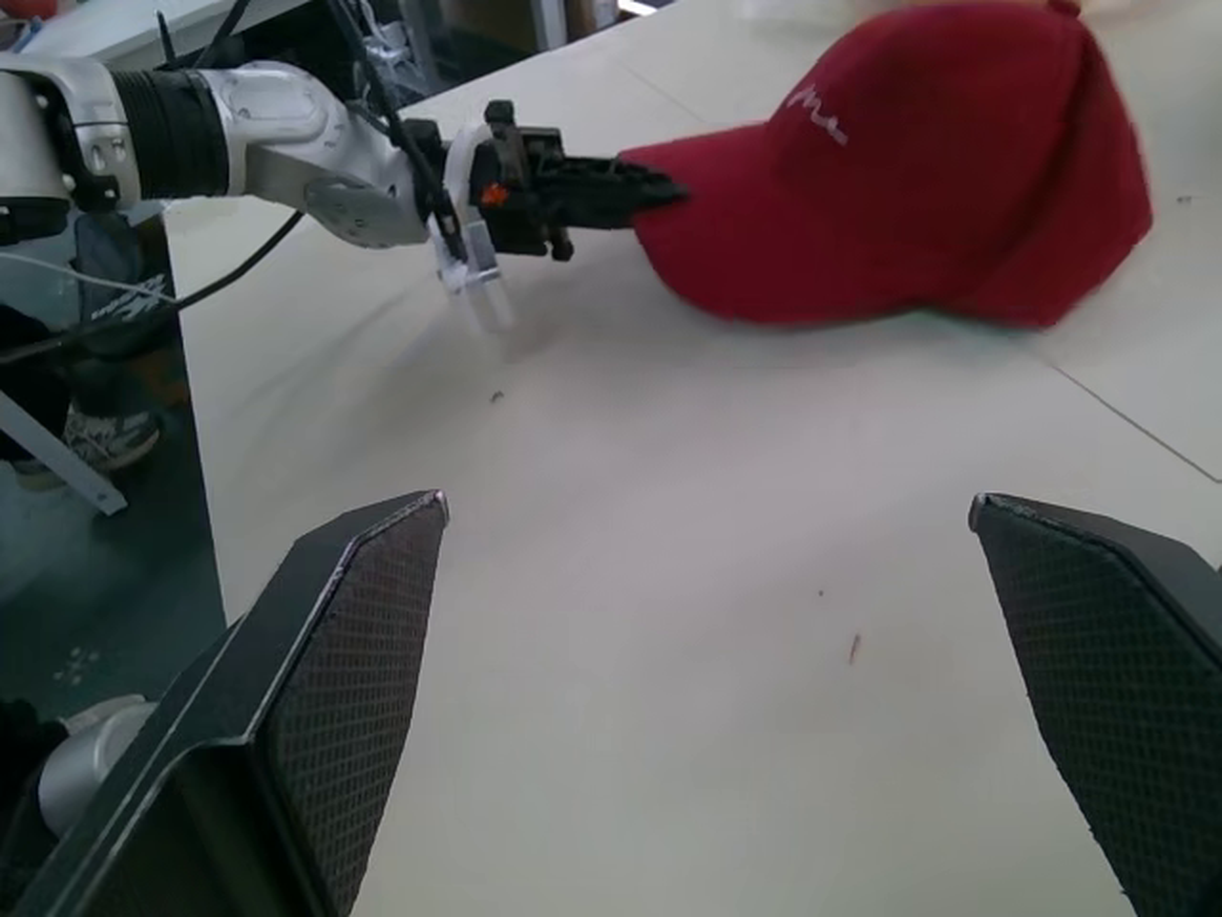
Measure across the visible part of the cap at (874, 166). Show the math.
True size ≈ 22.3 cm
Opposite edges: (665, 171), (1141, 161)
Size in pixels = √((1141 − 665)² + (171 − 161)²) = 476 px
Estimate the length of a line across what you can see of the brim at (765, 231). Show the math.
True size ≈ 10.7 cm
Opposite edges: (749, 126), (780, 322)
Size in pixels = √((780 − 749)² + (322 − 126)²) = 198 px
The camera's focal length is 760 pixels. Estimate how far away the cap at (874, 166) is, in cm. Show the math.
Depth = focal length × true size / size in pixels = 760 × 22.3 / 476 = 35.6 cm
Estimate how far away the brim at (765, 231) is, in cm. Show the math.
Depth = focal length × true size / size in pixels = 760 × 10.7 / 198 = 41.1 cm
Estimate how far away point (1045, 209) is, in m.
0.35
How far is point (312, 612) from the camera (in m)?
0.07
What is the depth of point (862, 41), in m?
0.36
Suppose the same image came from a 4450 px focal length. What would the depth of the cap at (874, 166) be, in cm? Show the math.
Depth = focal length × true size / size in pixels = 4450 × 22.3 / 476 = 208.5 cm
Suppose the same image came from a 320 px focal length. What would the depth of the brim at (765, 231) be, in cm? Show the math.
Depth = focal length × true size / size in pixels = 320 × 10.7 / 198 = 17.3 cm
